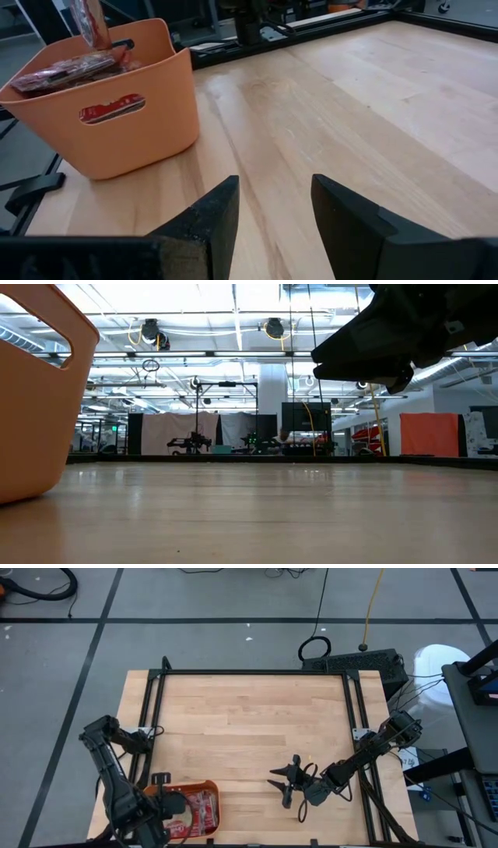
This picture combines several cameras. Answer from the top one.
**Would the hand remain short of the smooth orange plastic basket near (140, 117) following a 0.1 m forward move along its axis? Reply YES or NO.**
YES

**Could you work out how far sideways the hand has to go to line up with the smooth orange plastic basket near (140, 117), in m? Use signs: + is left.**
0.123

